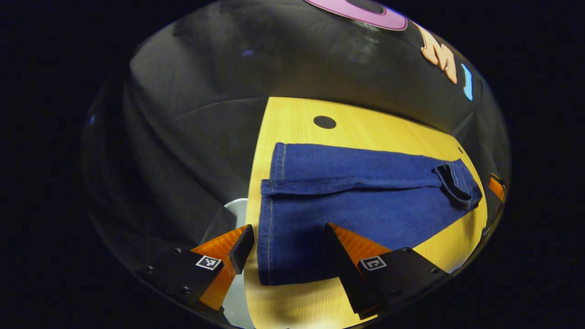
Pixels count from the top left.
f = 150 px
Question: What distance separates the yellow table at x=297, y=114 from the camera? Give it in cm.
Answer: Around 29.6 cm.

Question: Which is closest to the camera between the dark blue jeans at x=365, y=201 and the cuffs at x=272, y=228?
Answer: The cuffs.

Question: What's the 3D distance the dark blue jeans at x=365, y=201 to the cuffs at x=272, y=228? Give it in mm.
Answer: Around 129 mm.

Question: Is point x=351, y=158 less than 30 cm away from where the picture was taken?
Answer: Yes.

